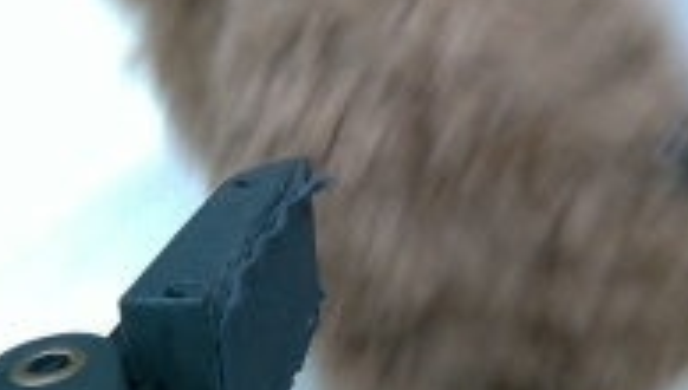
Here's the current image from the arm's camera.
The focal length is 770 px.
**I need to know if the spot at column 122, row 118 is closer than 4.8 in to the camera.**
nope

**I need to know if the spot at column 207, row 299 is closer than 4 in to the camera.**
yep

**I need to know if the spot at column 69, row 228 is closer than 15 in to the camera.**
yep

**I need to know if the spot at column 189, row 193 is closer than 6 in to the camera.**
nope

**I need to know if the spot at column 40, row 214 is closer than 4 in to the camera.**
nope

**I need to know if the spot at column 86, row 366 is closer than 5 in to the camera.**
yep

